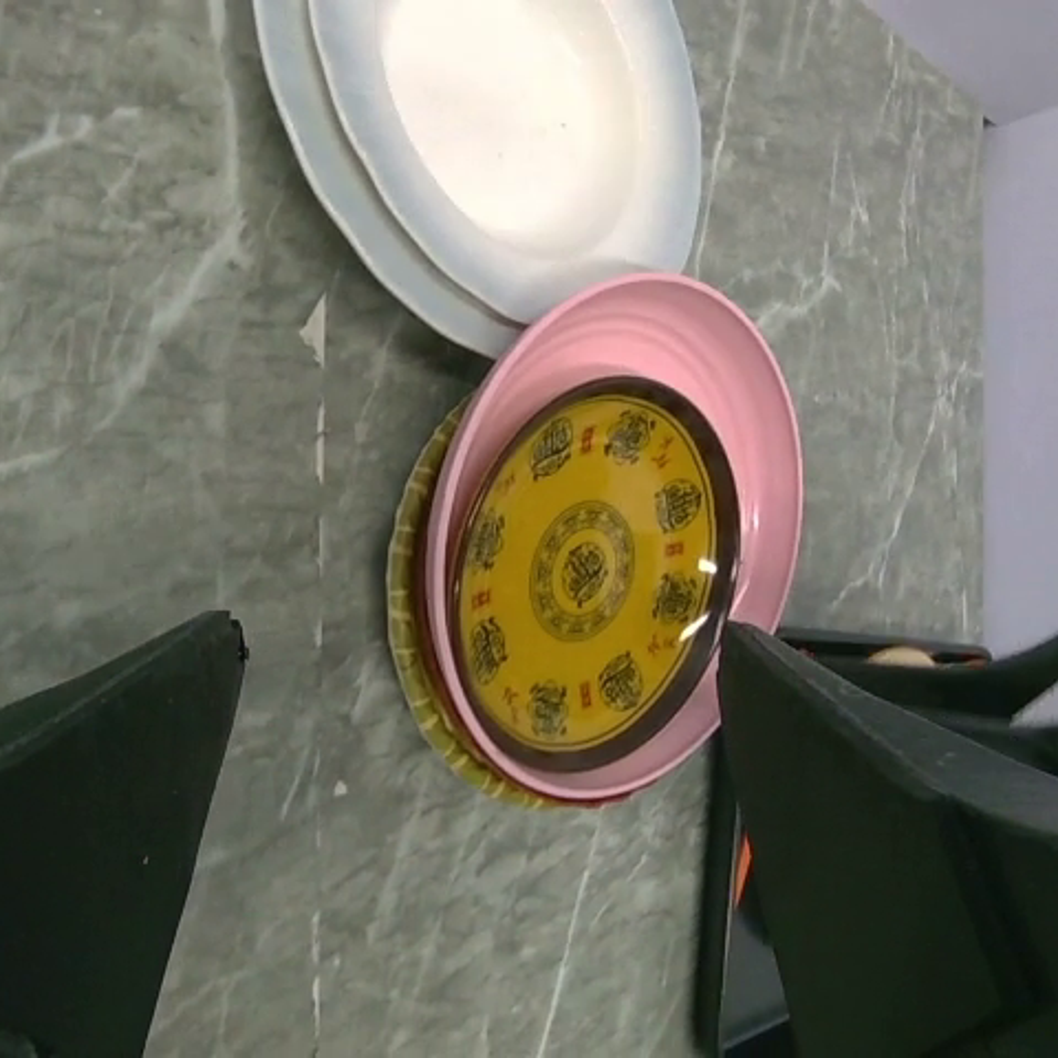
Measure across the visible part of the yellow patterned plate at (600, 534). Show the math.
True span ≈ 14.9 cm
Edges: (571, 770), (617, 380)
Span in pixels = √((617 - 571)² + (770 - 380)²) = 393 px
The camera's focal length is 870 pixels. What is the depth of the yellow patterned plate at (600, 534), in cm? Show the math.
Depth = focal length · true span / span in pixels = 870 · 14.9 / 393 = 33.0 cm
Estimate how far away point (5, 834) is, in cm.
8.1
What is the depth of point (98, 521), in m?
0.25
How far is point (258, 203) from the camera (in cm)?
28.8
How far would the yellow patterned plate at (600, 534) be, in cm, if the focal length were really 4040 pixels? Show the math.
Depth = focal length · true span / span in pixels = 4040 · 14.9 / 393 = 153.2 cm
